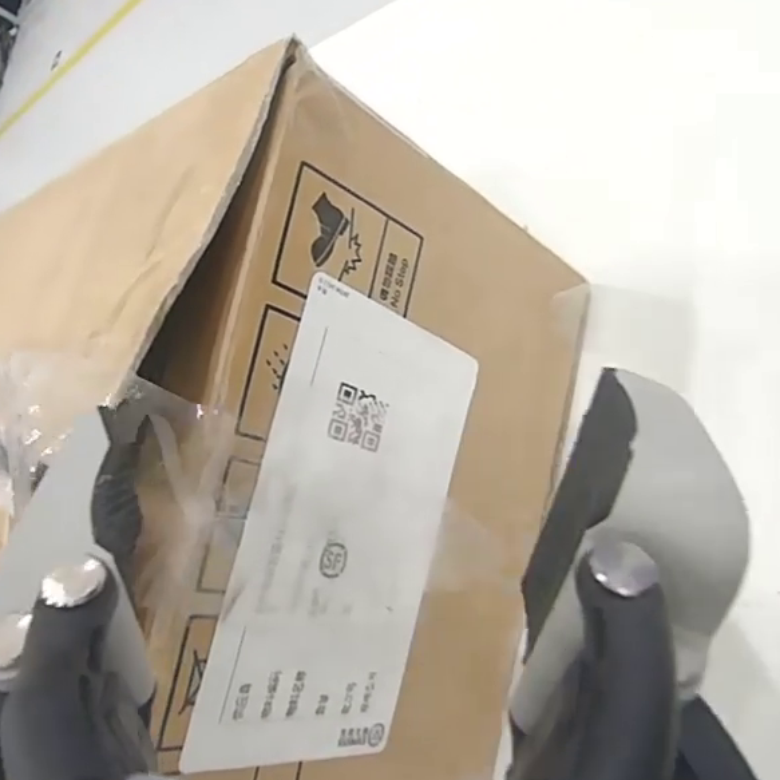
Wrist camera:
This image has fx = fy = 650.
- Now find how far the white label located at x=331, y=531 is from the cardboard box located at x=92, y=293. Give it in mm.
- Close to 93 millimetres.
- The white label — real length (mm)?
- That's around 132 millimetres.
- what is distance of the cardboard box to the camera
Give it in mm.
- About 176 millimetres.
